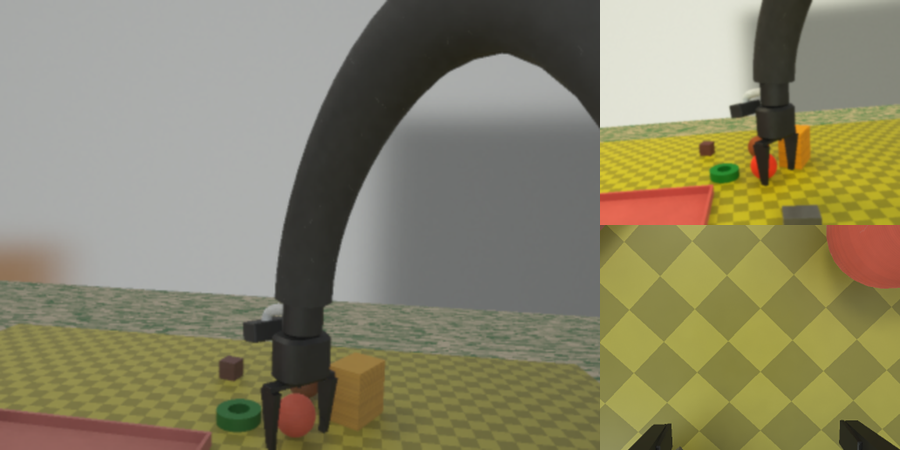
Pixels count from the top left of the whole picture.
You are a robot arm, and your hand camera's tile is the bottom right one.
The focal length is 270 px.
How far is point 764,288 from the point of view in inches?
5.94

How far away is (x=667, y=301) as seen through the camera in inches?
5.90

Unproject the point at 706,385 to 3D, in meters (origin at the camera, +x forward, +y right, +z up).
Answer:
(0.160, -0.026, -0.028)

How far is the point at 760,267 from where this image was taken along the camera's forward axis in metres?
0.15

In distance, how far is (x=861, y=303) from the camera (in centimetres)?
15.5

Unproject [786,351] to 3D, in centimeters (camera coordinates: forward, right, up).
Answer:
(15.8, 2.1, -0.8)

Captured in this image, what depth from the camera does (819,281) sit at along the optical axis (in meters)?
0.15

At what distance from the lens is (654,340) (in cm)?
15.4

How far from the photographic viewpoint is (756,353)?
0.16m

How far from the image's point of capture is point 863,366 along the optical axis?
0.16 metres

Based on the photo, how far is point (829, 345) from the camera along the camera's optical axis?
0.16 meters
